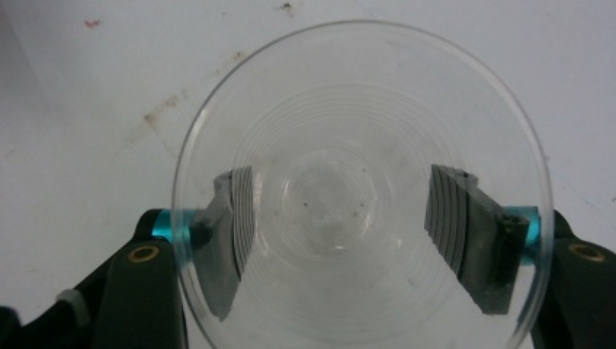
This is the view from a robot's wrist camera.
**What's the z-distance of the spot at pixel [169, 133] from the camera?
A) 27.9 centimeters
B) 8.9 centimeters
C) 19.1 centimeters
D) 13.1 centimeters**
C

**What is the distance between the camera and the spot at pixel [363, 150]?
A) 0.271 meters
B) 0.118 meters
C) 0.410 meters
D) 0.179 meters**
D

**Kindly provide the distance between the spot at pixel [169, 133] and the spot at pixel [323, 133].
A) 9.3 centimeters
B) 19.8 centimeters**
A

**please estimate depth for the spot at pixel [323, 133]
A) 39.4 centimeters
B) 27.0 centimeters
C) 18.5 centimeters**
C

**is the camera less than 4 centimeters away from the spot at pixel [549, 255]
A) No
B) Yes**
A

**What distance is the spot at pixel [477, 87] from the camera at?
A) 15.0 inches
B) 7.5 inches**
B

